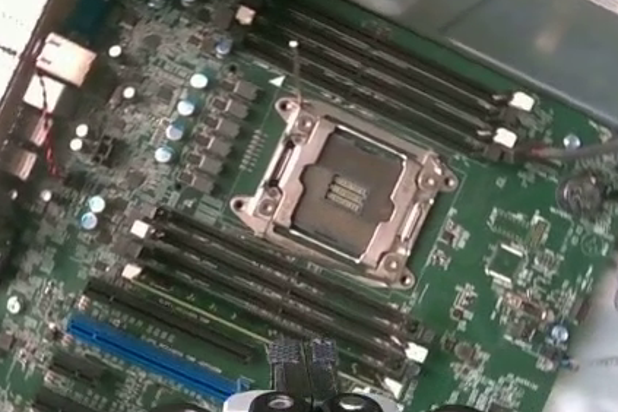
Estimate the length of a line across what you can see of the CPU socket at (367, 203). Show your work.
Real span ≈ 8.4 cm
Opposite edges: (271, 160), (421, 227)
Span in the image = √((421 − 271)² + (227 − 160)²) = 164 px
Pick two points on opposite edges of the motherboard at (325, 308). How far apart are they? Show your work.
Real span ≈ 29.1 cm
Opposite edges: (20, 210), (552, 382)
Span in the image = √((552 − 20)² + (382 − 210)²) = 559 px
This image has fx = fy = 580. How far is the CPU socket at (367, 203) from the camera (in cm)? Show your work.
Depth = focal length × real span / span in the image = 580 × 8.4 / 164 = 29.7 cm
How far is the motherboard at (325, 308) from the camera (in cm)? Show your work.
Depth = focal length × real span / span in the image = 580 × 29.1 / 559 = 30.2 cm
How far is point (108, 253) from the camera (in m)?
0.293
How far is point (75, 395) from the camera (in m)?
0.291
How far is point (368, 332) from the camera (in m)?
0.294
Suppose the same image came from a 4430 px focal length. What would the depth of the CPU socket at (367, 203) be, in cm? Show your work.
Depth = focal length × real span / span in the image = 4430 × 8.4 / 164 = 226.9 cm
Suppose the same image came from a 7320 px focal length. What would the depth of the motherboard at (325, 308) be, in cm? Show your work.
Depth = focal length × real span / span in the image = 7320 × 29.1 / 559 = 381.1 cm
